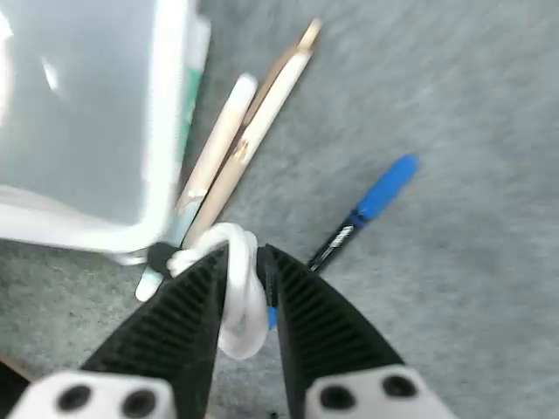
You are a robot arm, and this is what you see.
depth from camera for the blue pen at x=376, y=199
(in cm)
21.8 cm
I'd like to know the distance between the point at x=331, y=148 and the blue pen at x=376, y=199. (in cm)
3.8 cm
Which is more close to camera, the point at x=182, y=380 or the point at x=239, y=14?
The point at x=182, y=380
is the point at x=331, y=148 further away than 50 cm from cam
No
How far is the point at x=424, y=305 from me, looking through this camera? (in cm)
24.8 cm
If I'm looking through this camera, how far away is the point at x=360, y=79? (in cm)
20.3 cm
